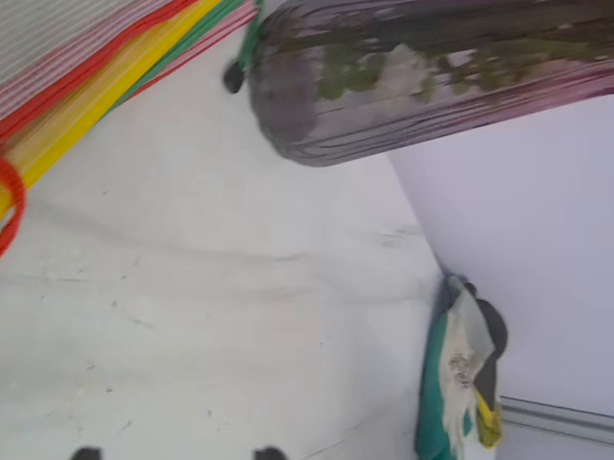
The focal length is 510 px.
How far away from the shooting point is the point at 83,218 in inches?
8.34

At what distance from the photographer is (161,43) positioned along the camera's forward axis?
0.24m

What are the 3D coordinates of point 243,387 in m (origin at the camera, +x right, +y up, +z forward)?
(-0.041, -0.088, 0.316)

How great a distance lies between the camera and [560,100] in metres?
0.28

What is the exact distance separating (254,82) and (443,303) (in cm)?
43.4

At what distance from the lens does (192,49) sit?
278 millimetres

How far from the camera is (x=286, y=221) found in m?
0.37

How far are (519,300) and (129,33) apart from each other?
59.2 cm

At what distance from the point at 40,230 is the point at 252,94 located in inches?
6.56

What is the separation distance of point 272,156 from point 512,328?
50.5cm

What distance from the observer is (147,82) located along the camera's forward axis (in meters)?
0.25

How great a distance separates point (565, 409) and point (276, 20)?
762 mm

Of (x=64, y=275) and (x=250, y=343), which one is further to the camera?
(x=250, y=343)

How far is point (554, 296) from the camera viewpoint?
669 mm

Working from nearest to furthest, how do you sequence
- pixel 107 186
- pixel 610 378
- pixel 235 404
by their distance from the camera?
pixel 107 186 → pixel 235 404 → pixel 610 378

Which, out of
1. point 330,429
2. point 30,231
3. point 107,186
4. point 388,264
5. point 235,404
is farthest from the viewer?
point 388,264

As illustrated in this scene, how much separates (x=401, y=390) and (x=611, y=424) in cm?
46.3

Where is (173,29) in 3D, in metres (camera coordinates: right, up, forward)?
(-0.070, 0.098, 0.252)

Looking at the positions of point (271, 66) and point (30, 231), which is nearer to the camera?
point (30, 231)

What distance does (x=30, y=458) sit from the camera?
191 millimetres

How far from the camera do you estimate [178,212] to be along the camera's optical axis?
26.8 cm

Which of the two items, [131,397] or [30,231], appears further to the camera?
[131,397]

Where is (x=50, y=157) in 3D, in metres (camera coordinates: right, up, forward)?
(-0.100, 0.026, 0.183)
